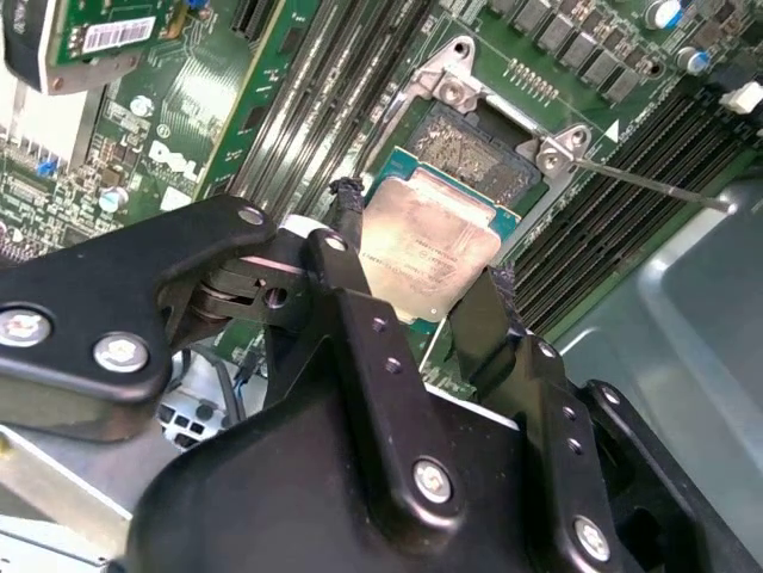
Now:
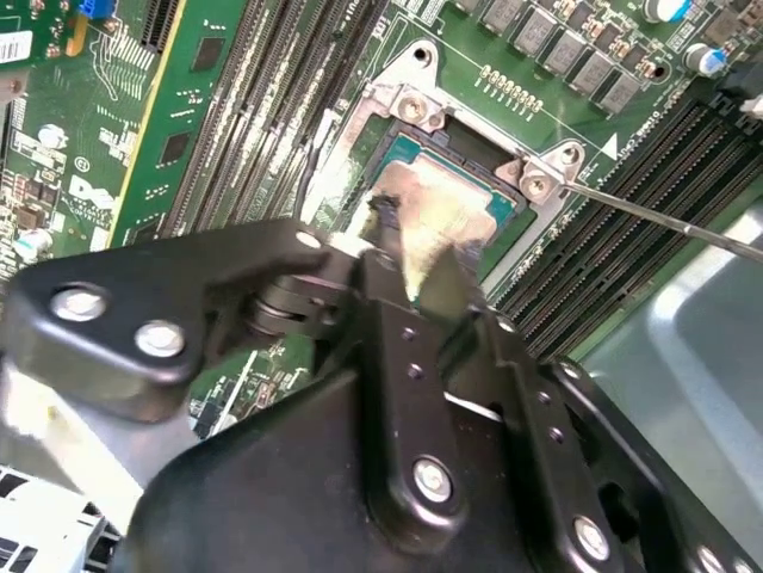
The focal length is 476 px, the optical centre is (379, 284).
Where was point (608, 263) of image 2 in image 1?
[607, 231]
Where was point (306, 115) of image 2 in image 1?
[362, 95]
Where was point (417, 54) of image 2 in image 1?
[457, 47]
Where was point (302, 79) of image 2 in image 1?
[361, 64]
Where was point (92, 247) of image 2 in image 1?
[162, 205]
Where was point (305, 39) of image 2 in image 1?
[367, 32]
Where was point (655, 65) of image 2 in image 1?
[651, 63]
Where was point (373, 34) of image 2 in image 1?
[422, 29]
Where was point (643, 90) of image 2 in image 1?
[641, 84]
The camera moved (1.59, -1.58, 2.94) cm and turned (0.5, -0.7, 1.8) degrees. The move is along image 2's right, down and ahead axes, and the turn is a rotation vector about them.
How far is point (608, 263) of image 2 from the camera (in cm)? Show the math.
Same point in image 1: (607, 231)
Lens distortion: small
Without the rotation = (607, 231) rotated by (-0.5, 0.7, -1.8) degrees = (612, 228)
Shift in y = 228 − 263 = -35 px
Pixels from centre = 228 − 284 = -56 px
Depth = (focal length × move down − pixels from centre × move ahead) / shift = (476 × (-1.58) − (-56) × 2.94) / (-35) = (-752.08 − (-164.64)) / (-35) = -587.44 / (-35) = 16.8 cm
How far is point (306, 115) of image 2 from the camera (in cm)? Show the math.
Same point in image 1: (362, 95)
Lens distortion: small
Without the rotation = (362, 95) rotated by (-0.5, 0.7, -1.8) degrees = (362, 100)
Shift in x = 362 − 306 = 56 px
Pixels from centre = 362 − 379 = -17 px
Depth = (focal length × move right − pixels from centre × move ahead) / shift = (476 × 1.59 − (-17) × 2.94) / 56 = (756.84 − (-49.98)) / 56 = 806.82 / 56 = 14.4 cm
